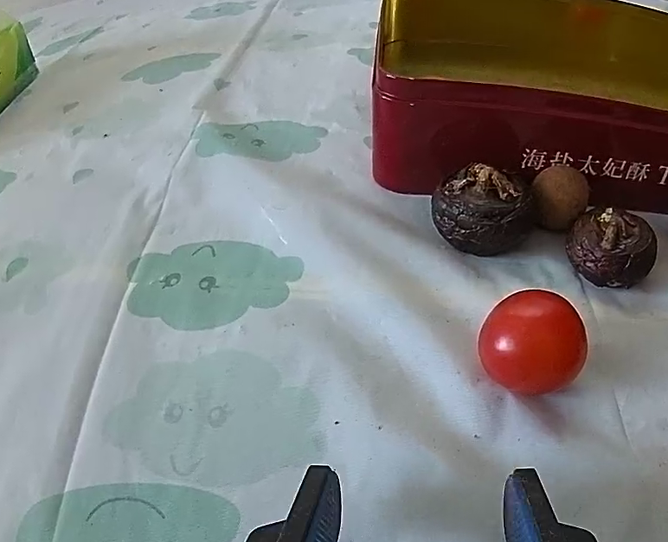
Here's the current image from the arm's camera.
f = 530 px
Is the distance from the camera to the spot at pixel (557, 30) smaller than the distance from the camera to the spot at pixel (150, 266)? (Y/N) N
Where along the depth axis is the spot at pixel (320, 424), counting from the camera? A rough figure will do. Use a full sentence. The camera sees the spot at pixel (320, 424) at a depth of 15 centimeters.
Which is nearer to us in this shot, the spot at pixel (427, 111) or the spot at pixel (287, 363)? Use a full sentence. Looking at the spot at pixel (427, 111) and the spot at pixel (287, 363), the camera sits closer to the spot at pixel (287, 363).
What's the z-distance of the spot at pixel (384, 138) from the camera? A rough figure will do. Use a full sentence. The z-distance from the camera to the spot at pixel (384, 138) is 21 centimeters.
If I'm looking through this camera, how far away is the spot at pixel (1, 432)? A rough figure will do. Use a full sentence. The camera depth at the spot at pixel (1, 432) is 15 centimeters.
